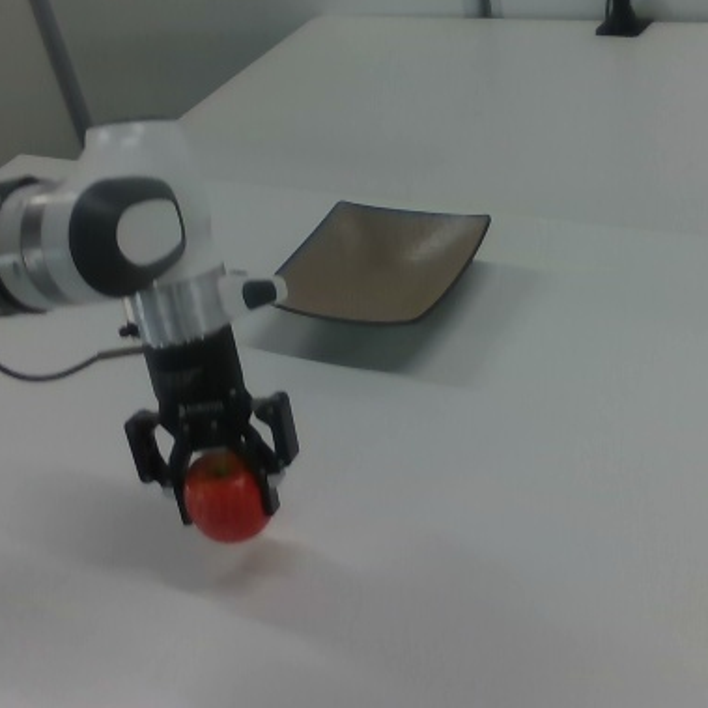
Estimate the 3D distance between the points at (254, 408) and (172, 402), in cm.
6.8
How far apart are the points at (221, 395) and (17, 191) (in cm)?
23.4
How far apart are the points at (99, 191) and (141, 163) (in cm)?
6.0
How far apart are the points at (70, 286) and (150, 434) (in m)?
0.21
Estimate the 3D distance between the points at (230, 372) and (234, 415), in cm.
3.8
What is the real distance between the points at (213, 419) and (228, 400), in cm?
1.9
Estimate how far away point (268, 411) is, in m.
0.93
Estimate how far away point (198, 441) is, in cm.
95.2
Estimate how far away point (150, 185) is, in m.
0.84
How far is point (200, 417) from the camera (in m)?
0.94
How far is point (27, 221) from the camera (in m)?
0.80
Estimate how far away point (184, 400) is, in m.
0.91
